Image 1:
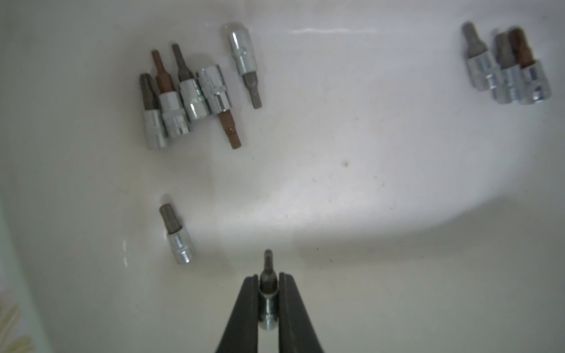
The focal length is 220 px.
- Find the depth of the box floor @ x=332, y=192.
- 0.14 metres
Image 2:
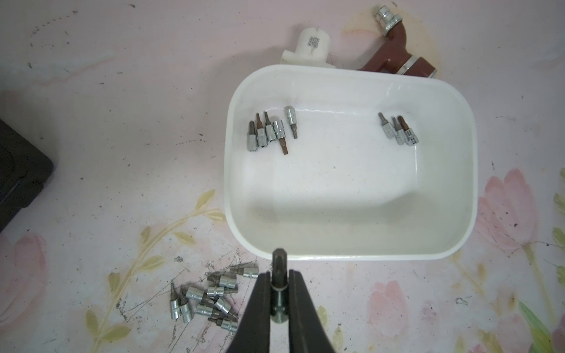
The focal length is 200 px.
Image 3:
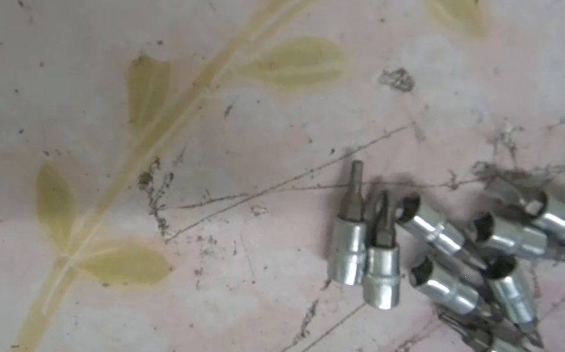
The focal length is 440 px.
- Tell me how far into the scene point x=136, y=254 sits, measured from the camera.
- 0.14 metres
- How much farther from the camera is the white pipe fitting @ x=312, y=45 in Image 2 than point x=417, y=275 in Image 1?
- 0.06 metres
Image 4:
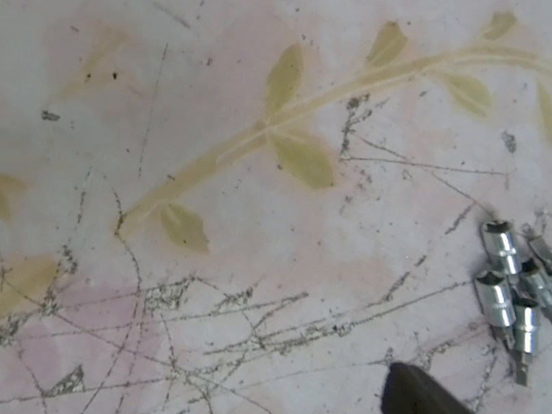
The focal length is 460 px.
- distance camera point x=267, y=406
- 0.18 metres
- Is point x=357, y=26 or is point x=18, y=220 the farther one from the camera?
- point x=357, y=26
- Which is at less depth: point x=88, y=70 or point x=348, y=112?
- point x=88, y=70
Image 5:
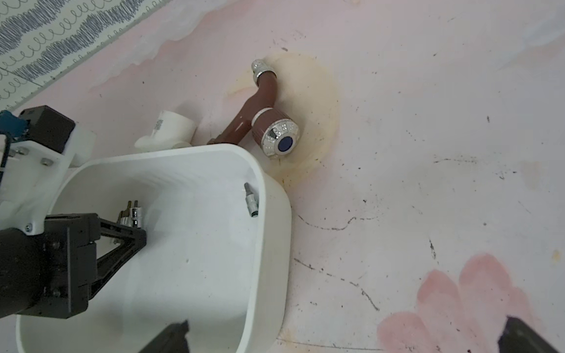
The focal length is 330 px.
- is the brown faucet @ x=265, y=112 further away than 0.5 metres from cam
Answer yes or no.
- no
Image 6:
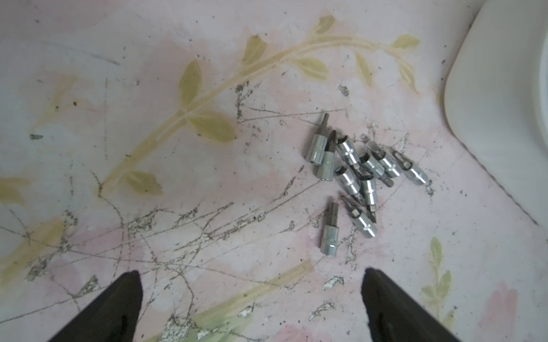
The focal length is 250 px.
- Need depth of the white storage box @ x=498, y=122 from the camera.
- 0.18 metres
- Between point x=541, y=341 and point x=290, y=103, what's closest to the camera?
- point x=290, y=103
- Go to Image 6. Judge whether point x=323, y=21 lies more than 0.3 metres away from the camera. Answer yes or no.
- no
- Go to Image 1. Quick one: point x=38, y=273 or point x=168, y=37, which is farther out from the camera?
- point x=168, y=37
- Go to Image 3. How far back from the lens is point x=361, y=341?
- 0.15 metres
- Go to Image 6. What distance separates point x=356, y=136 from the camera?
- 0.19 metres
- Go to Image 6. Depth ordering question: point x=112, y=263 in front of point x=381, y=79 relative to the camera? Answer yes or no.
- yes
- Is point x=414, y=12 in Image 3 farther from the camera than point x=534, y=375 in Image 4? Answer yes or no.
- no
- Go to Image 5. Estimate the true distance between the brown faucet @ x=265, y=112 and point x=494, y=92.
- 0.19 metres
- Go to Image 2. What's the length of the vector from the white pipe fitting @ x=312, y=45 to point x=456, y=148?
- 0.19 metres
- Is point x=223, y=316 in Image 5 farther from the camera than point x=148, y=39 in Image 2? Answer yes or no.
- yes
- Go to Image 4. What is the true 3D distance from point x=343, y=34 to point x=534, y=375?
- 0.16 metres
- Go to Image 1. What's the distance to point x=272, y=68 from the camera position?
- 0.11 metres
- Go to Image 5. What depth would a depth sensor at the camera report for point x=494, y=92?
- 0.24 metres
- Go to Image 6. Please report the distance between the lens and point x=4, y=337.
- 0.11 metres
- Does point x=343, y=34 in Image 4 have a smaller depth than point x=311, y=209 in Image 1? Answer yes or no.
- no
